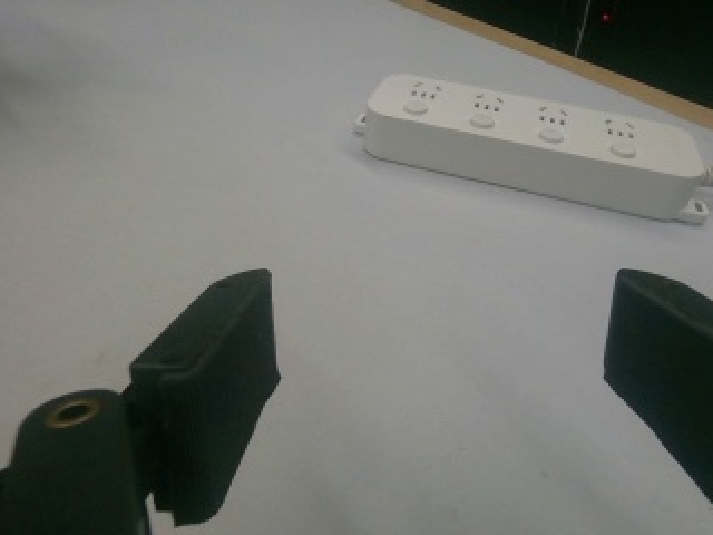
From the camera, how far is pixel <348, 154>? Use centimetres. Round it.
about 32 centimetres
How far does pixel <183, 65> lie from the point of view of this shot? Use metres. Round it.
about 0.41 metres
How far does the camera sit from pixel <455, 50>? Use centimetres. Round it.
about 47 centimetres
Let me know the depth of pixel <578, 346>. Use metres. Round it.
about 0.21 metres
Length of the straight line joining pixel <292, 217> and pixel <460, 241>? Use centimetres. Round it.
about 9 centimetres
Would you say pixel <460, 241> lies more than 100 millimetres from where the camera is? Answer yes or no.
yes
